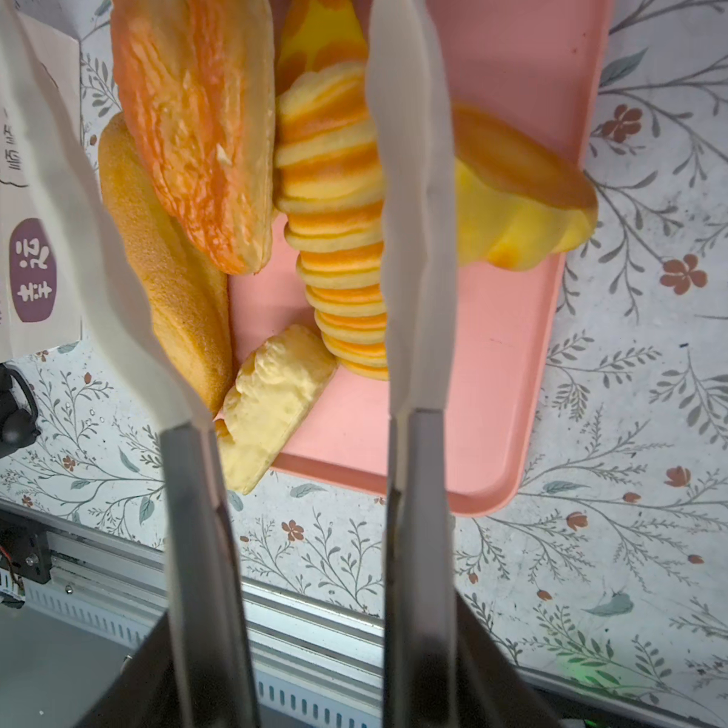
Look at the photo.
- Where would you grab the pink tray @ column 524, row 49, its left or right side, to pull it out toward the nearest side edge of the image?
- Right
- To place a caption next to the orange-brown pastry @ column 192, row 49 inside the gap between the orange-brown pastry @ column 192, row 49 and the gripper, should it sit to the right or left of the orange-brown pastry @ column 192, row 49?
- Right
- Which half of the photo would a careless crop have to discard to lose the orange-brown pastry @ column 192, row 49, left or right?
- Left
